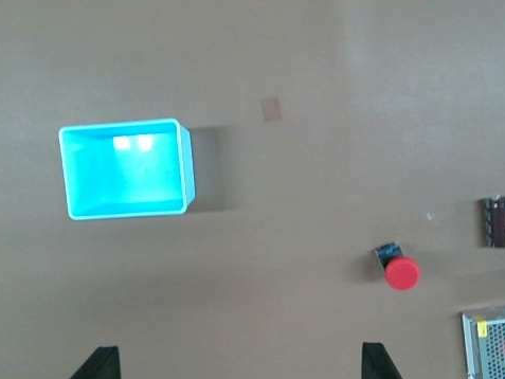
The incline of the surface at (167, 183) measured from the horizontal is 1 deg.
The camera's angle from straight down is 8 deg.
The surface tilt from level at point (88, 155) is 83 deg.
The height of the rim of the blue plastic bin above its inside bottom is 6.7 cm.
